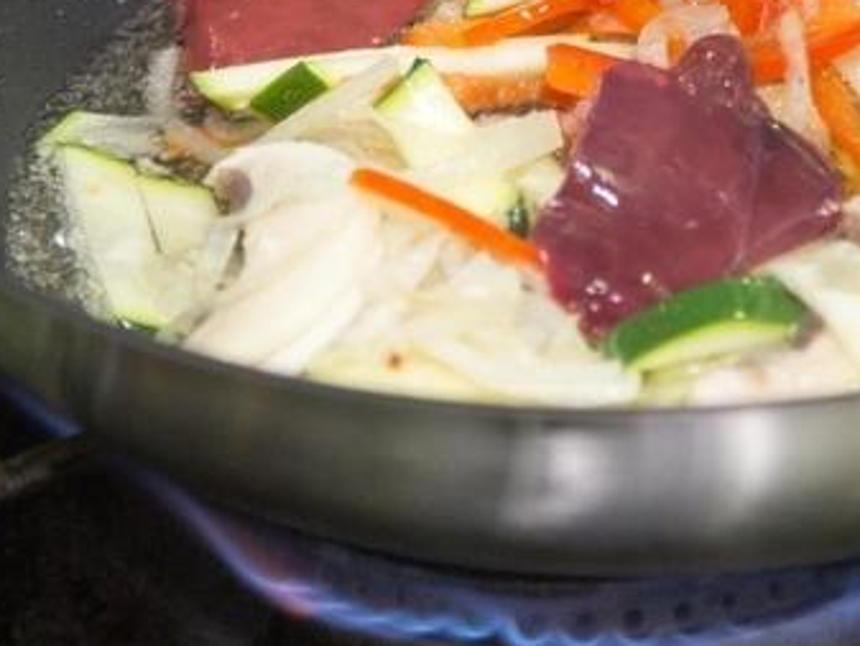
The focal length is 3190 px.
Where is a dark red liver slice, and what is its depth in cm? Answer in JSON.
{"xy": [677, 187], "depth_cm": 49.9}
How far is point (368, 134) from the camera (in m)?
0.54
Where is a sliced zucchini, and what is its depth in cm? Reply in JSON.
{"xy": [355, 62], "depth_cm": 57.0}
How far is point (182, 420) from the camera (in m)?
0.44
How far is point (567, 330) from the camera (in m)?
0.49
